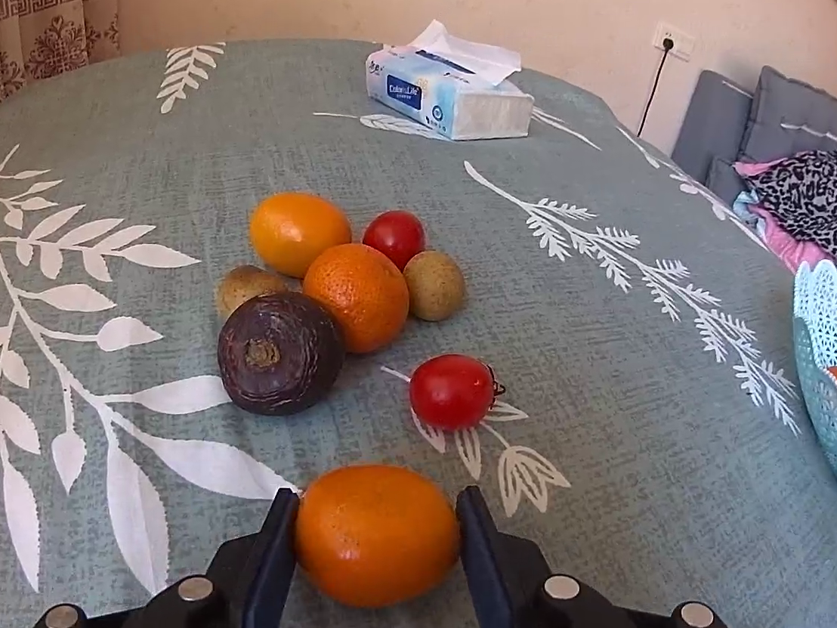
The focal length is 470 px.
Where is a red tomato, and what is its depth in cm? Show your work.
Location: (452, 391)
Opposite edges: (417, 366), (485, 417)
Size in the image = sqrt((485 - 417)^2 + (417 - 366)^2) = 85 px
Physical size ≈ 2.8 cm
Distance from the camera = focal length * physical size / size in the image = 470 * 2.8 / 85 = 15.5 cm
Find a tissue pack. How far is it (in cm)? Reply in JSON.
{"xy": [448, 87], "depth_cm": 29.3}
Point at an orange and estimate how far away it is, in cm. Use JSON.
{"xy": [378, 534], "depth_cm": 9.9}
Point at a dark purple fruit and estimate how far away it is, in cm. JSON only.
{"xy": [279, 355], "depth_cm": 14.1}
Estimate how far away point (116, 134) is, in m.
0.281
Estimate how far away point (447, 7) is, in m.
0.863
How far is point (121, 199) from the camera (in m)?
0.225
